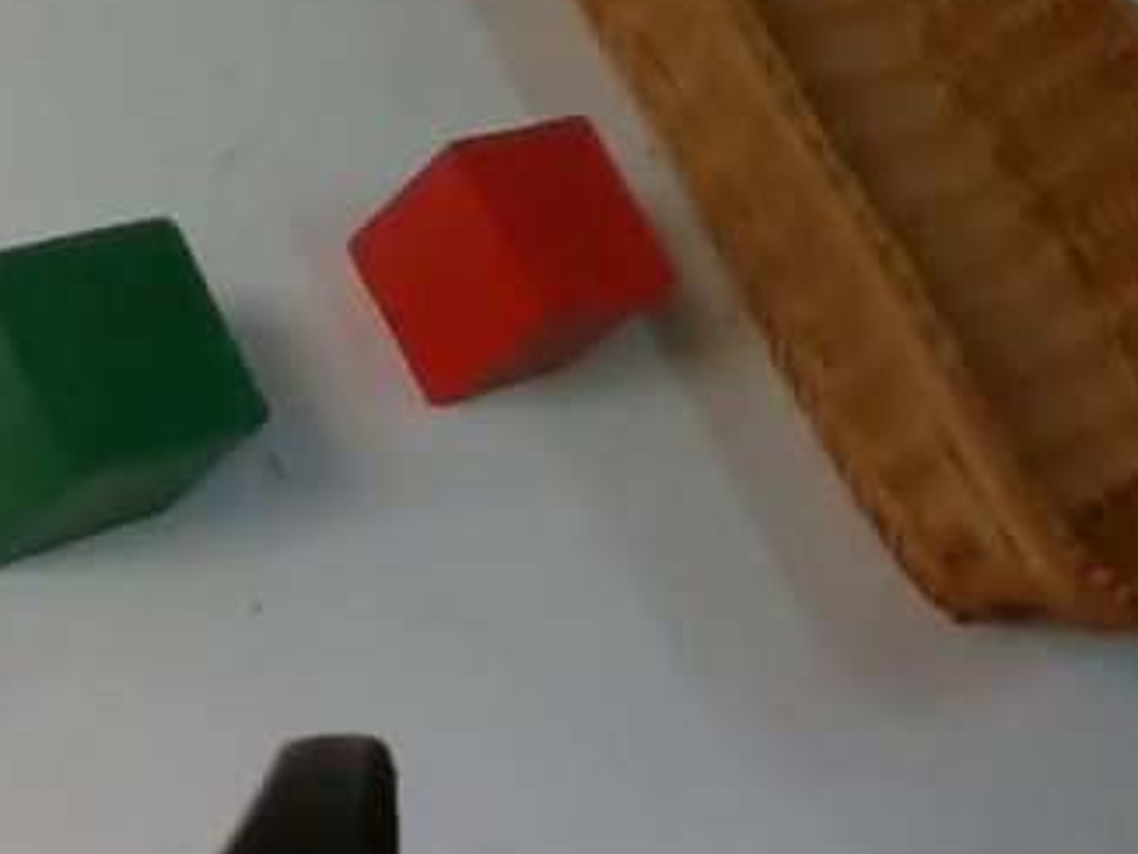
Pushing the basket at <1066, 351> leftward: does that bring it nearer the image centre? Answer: yes
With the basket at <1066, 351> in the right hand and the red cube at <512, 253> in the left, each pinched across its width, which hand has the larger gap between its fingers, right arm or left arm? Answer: right arm
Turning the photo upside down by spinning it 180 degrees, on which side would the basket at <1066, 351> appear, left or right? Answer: left
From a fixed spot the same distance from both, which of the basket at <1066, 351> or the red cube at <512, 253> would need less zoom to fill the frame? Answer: the basket
